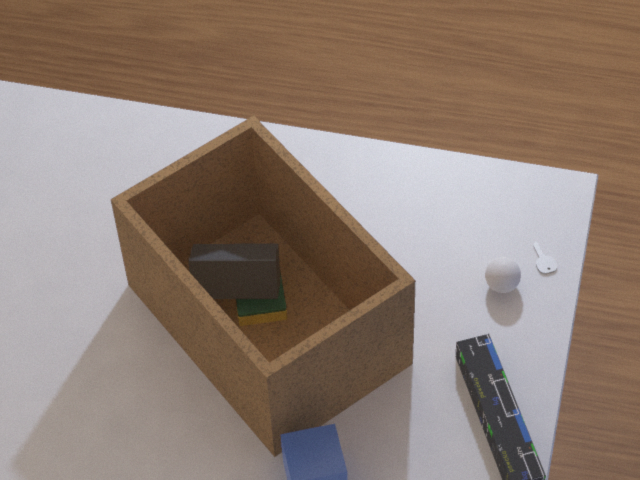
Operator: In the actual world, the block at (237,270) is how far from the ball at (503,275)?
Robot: 0.31 meters
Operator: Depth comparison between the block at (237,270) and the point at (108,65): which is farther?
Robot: the point at (108,65)
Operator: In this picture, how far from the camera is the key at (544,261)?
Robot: 2.04 meters
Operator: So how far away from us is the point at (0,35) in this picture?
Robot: 3.13 meters
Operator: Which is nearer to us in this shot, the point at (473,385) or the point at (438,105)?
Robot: the point at (473,385)
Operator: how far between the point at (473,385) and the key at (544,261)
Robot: 0.22 meters
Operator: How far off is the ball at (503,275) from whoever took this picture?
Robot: 1.98 meters
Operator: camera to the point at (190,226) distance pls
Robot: 2.02 meters
